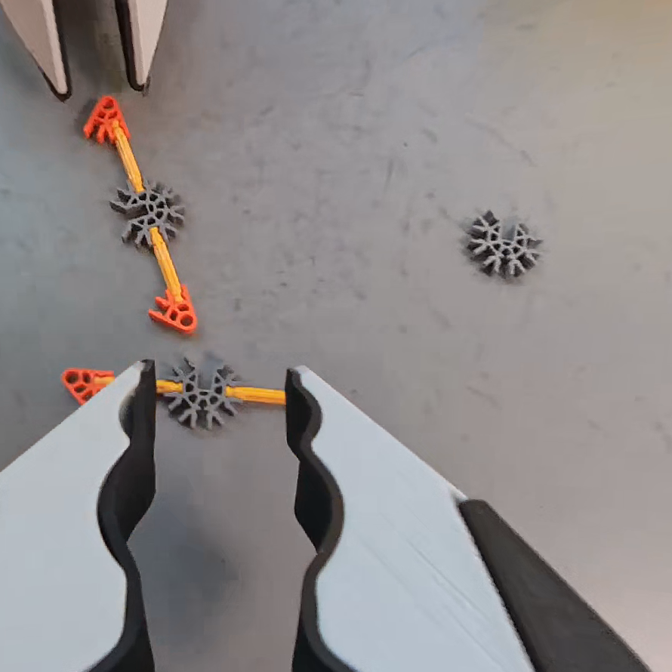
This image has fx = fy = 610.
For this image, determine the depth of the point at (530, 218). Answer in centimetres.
approx. 21.8 cm
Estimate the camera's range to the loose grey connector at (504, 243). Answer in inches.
approx. 8.3 in
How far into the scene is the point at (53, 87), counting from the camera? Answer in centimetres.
approx. 18.8 cm
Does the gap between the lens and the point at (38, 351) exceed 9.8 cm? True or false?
true
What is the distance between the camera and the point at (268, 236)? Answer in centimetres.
approx. 19.7 cm
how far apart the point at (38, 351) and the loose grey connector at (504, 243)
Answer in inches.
approx. 5.8 in
